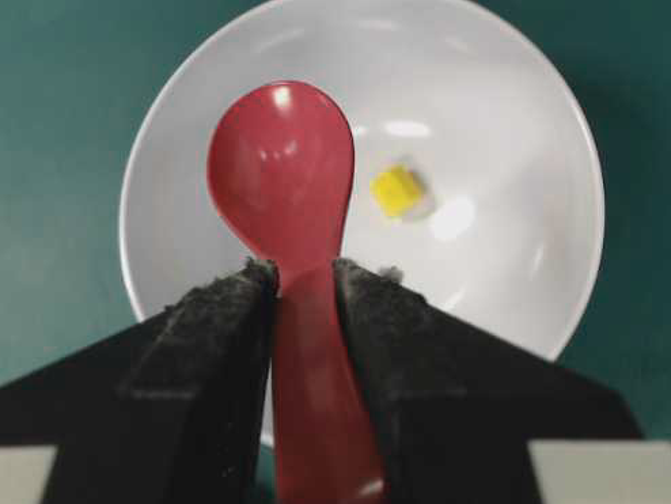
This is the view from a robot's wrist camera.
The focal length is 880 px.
Question: What is the depth value of the surface at <98, 220>? [centimeters] No need to be exact.
Answer: 35 centimetres

Question: For this image, is the camera closer to the surface at <190, 276> or not, when compared with the surface at <552, 476>?
Answer: no

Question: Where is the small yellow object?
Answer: Inside the bowl

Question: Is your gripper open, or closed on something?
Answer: Closed on a spoon

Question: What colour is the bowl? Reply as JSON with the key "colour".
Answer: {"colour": "white"}

Question: Is the surface at <35, 266> nearer the camera than the surface at <482, 258>, or is it the reverse?
Answer: the surface at <482, 258>

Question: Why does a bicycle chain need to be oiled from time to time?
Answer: Oil reduces friction and wear between the chain's moving parts and helps prevent rust.

Question: Which one is closer up, the bowl at <531, 101> or the spot at <397, 192>?
Answer: the bowl

